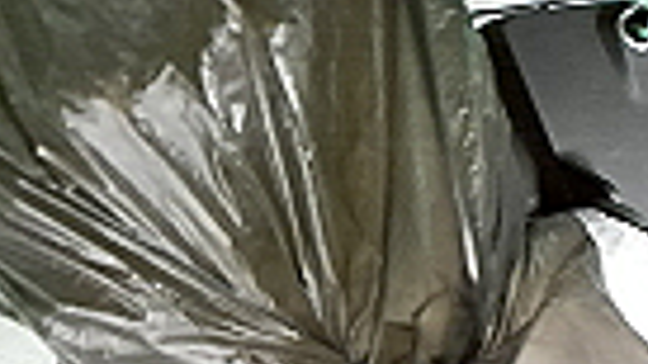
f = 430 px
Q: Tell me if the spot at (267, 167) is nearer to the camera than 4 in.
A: No
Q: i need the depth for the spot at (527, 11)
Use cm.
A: 53.2
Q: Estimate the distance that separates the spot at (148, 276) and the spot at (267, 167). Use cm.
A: 6.0
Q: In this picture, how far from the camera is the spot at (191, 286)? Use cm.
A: 15.3
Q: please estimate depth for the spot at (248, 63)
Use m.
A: 0.147
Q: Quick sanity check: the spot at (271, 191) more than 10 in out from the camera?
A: No
